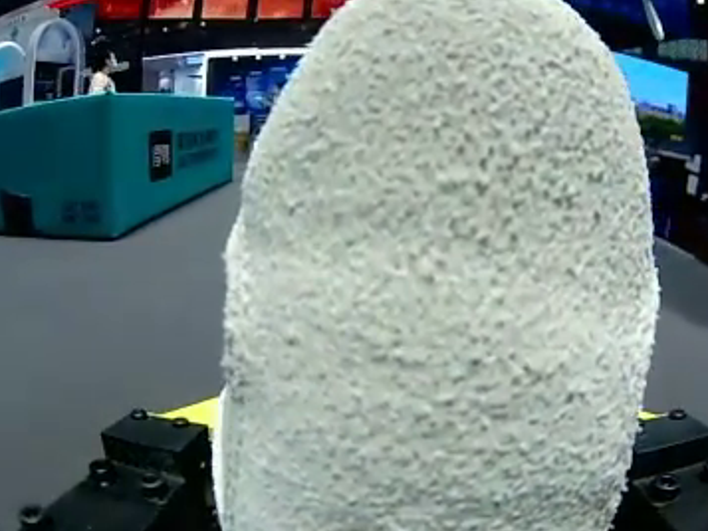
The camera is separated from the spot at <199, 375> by 0.18 m.
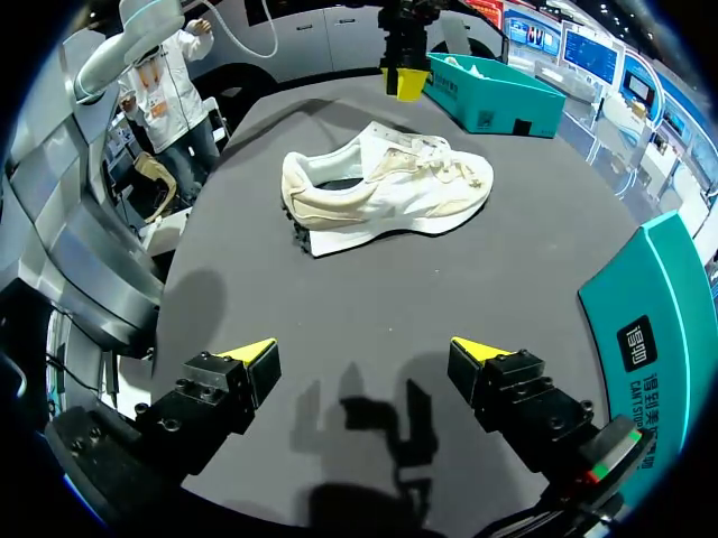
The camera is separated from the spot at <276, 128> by 0.55 m.
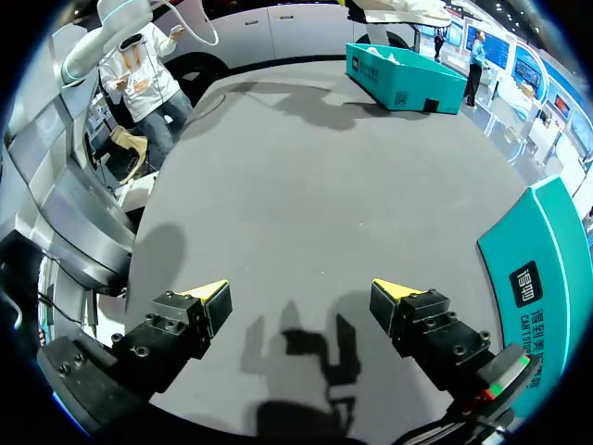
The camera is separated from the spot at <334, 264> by 0.24 m.
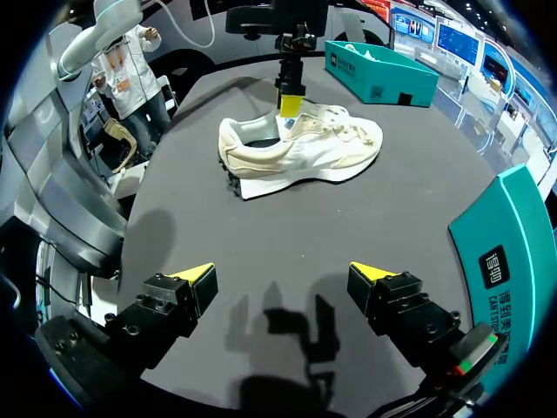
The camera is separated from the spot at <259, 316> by 0.20 m.
